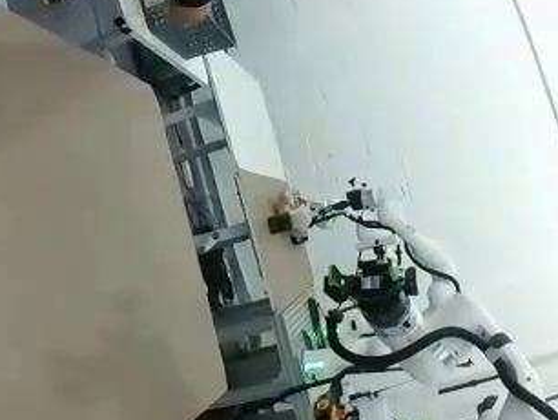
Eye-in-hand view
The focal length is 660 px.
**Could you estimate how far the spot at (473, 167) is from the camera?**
Roughly 472.7 cm.

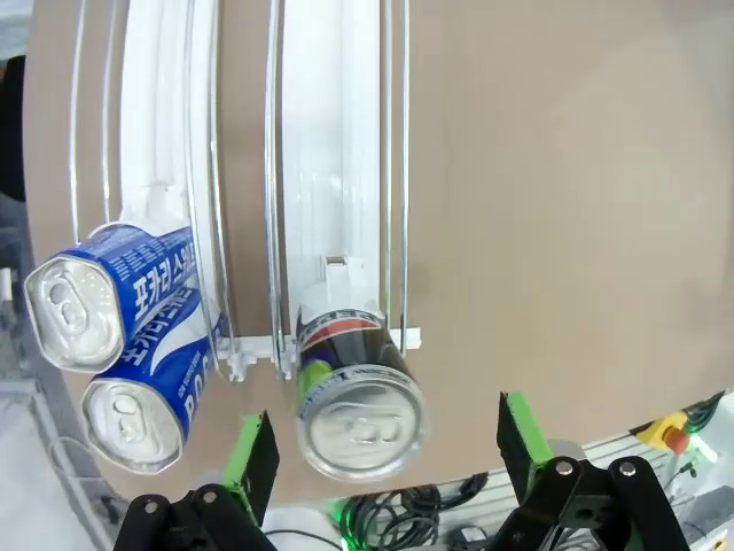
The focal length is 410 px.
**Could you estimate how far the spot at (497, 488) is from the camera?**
Roughly 57.5 cm.

